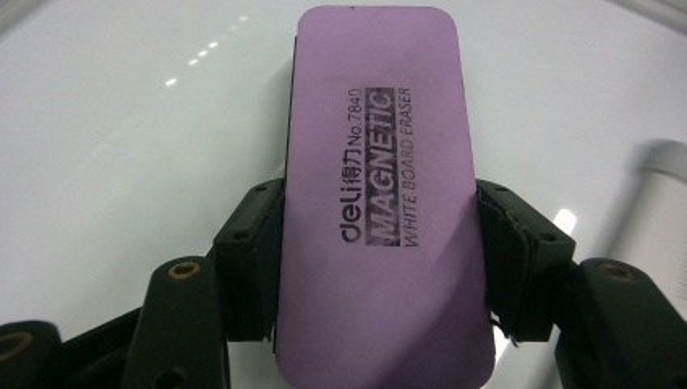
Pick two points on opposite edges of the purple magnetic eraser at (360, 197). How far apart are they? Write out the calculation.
Actual size: about 4.6 cm
Edge pixels: (285, 197), (475, 197)
Size in pixels = 475 - 285 = 190 px
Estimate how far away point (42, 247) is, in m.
0.12
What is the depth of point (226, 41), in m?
0.15
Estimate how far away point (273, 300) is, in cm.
7.7
